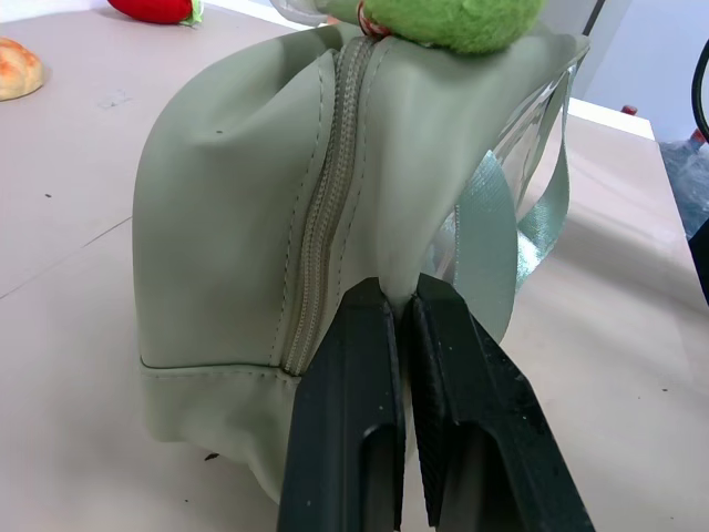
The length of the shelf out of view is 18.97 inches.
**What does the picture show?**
A black gripper is pinching a pale green zippered bag on a light-colored table, with a fuzzy green object at the top and a few other items nearby.

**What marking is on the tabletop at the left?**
A thin dark line

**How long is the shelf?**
The shelf is 18.97 inches long.

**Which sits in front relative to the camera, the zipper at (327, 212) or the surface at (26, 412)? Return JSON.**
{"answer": "zipper at (327, 212)"}

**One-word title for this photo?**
Grasp

